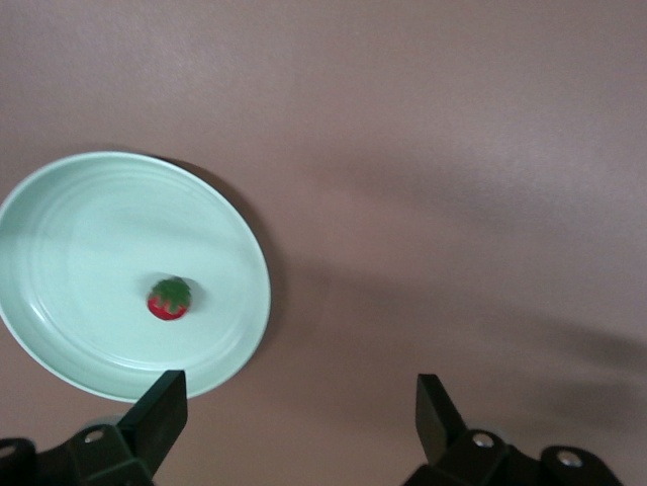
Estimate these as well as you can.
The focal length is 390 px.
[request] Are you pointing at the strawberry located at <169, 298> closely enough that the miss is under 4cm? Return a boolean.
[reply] False
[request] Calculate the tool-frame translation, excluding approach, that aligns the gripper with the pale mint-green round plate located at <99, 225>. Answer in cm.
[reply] Left by 15.9cm, then up by 6.7cm
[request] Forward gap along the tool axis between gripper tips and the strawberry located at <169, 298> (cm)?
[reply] About 11.9cm
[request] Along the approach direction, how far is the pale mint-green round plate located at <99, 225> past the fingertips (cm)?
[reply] About 13.1cm
